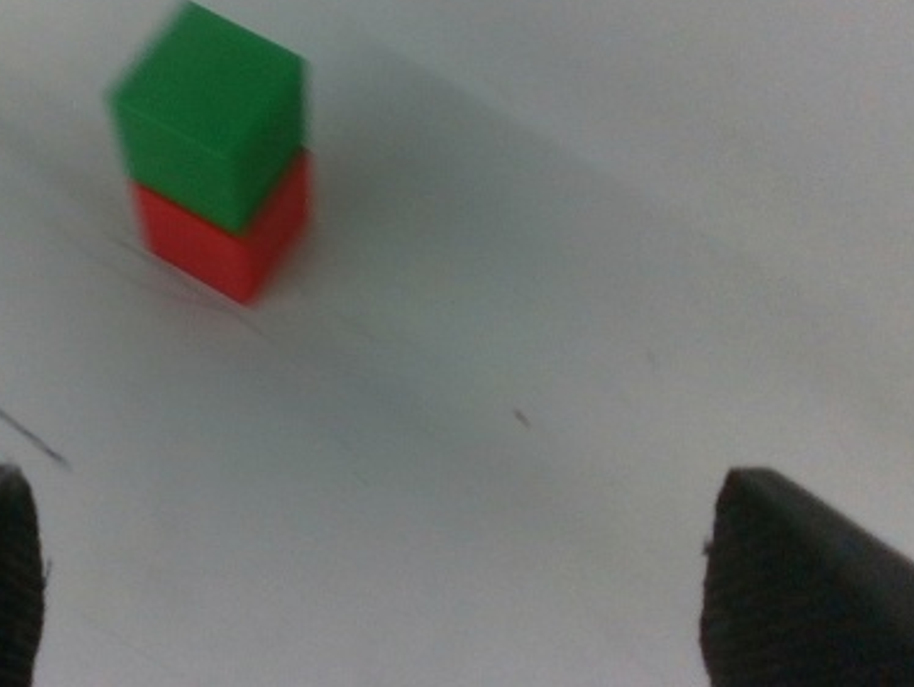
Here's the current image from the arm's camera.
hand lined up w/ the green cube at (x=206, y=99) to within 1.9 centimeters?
no

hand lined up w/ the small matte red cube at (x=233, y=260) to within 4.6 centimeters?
no

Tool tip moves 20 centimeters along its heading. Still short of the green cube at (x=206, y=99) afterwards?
yes

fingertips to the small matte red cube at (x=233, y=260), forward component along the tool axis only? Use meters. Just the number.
0.299

